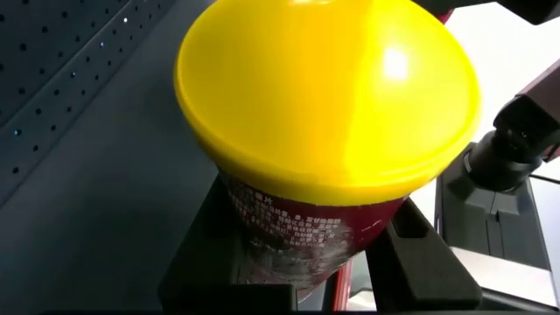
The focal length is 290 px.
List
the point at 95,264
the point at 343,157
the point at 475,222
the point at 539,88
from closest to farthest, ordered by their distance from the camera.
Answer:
the point at 343,157, the point at 95,264, the point at 539,88, the point at 475,222

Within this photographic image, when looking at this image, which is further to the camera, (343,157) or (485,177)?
(485,177)

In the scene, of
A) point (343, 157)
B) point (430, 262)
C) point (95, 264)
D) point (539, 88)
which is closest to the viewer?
point (343, 157)

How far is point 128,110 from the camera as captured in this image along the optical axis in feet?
0.992

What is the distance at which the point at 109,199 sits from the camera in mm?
253

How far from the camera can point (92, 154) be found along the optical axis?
27.3 cm

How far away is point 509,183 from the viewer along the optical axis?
43.9 centimetres

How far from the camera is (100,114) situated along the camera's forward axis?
0.979ft

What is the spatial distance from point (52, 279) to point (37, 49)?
18.7 cm

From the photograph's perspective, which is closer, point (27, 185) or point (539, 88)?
point (27, 185)

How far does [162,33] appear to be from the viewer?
377mm

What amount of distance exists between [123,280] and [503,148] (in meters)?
0.498

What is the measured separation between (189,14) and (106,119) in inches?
8.21

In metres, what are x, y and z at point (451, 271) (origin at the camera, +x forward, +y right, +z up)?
(0.071, 0.043, -0.027)

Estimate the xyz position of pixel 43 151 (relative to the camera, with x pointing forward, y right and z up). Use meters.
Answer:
(0.264, -0.217, 0.011)

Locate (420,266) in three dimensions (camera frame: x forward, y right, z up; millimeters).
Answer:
(72, 36, -26)

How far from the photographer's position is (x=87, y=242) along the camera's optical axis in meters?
0.234

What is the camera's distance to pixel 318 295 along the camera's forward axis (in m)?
0.232

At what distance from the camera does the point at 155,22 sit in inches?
15.29

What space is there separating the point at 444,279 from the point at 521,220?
0.503m

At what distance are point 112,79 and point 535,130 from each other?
52.1cm

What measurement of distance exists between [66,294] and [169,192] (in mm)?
104
